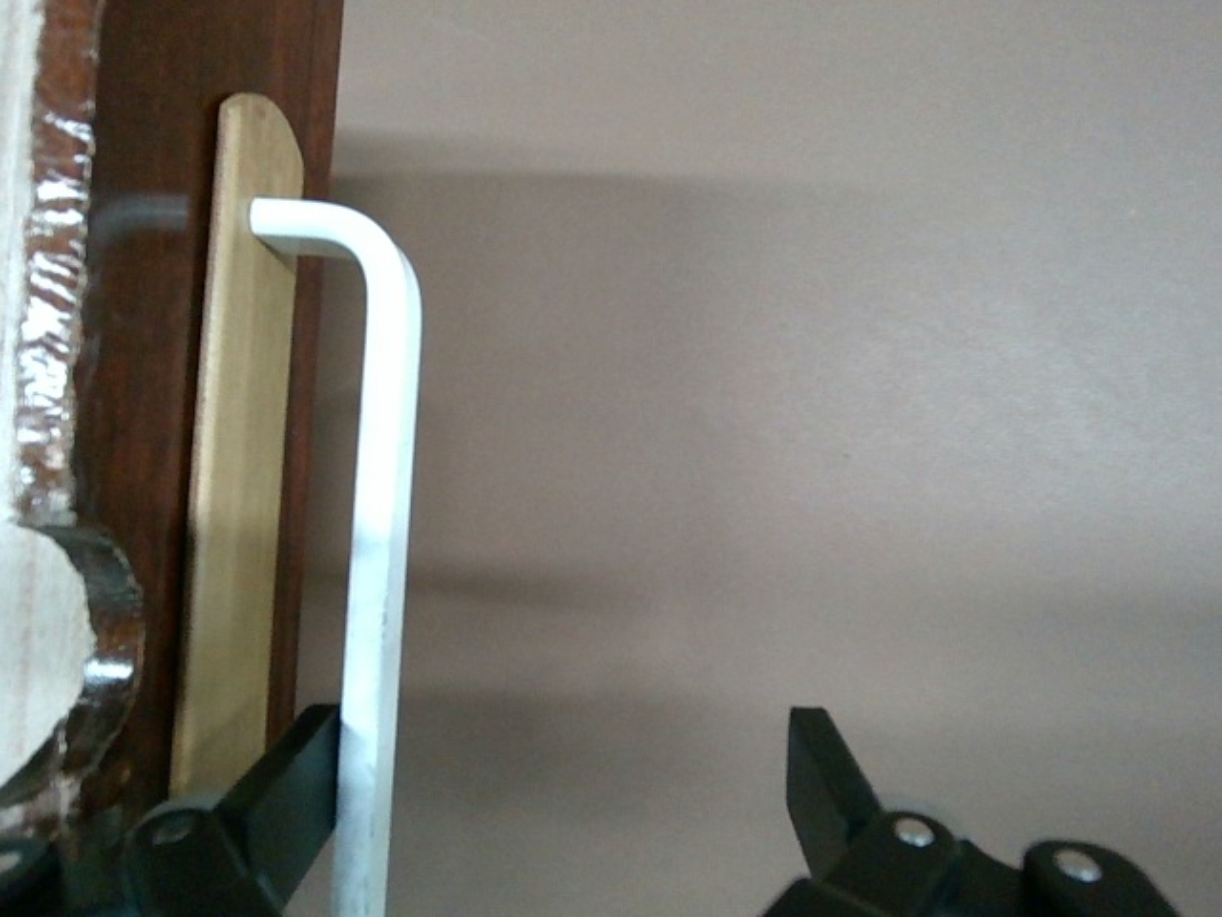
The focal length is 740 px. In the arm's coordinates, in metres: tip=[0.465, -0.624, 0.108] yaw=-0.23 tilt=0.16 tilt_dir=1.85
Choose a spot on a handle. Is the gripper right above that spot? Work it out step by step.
Handle: at (298, 228)
Going straight down, the gripper lands at: (615, 645)
Offset right in the picture ≈ -0.046 m
Offset up in the picture ≈ 0.107 m
Picture right, in the arm's axes = (cos(yaw), sin(yaw)) = (cos(-0.23), sin(-0.23)) = (0.974, -0.228)
Picture up, in the arm's axes = (-sin(yaw), cos(yaw)) = (0.228, 0.974)
Move = offset right × picture right + offset up × picture up = -0.046 × (0.974, -0.228) + 0.107 × (0.228, 0.974) = (-0.020, 0.115) m
Goal = tip + move = (0.465, -0.624) + (-0.020, 0.115) = (0.445, -0.509) m
Distance to move = √((-0.020)² + 0.115²) = 0.117 m
Lined up (within 0.02 m)? 0.117 ≥ 0.02, so no
